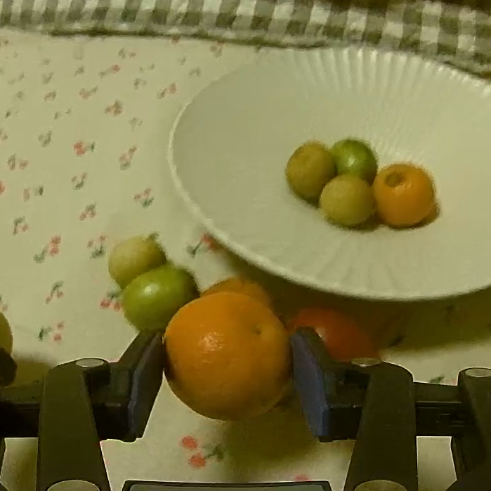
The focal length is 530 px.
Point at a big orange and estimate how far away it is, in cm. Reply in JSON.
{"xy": [225, 344], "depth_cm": 12.7}
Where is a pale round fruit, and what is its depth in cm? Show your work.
Location: (346, 201)
Opposite edges: (319, 207), (372, 195)
Size in pixels = √((372 - 319)² + (207 - 195)²) = 54 px
Real size ≈ 2.7 cm
Distance from the camera = focal length × real size / size in pixels = 530 × 2.7 / 54 = 26.5 cm
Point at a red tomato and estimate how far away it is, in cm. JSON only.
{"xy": [346, 341], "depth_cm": 19.2}
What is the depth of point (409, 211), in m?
0.251
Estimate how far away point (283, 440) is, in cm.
18.9
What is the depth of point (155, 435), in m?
0.194
